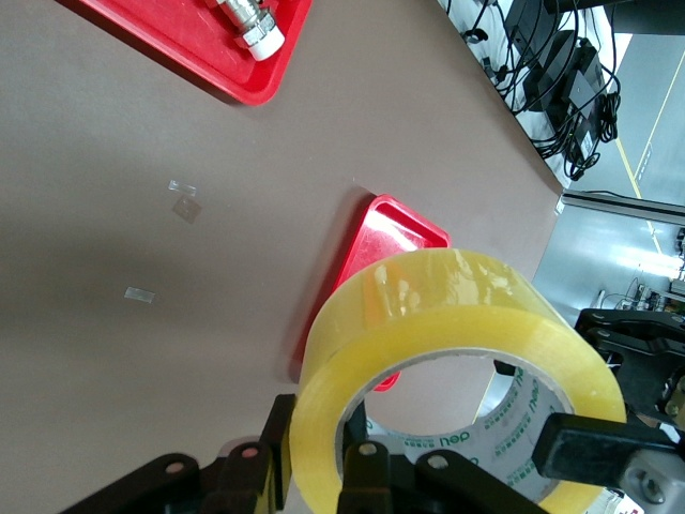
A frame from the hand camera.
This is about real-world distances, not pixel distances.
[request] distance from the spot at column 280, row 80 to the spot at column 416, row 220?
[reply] approx. 34.2 cm
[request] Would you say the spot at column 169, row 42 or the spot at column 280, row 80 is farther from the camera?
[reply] the spot at column 280, row 80
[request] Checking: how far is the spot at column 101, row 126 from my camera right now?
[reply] approx. 40.6 cm
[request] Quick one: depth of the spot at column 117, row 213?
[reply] approx. 43.8 cm
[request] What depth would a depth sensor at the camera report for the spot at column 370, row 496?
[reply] approx. 9.1 cm
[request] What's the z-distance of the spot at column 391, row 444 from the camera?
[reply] approx. 16.7 cm
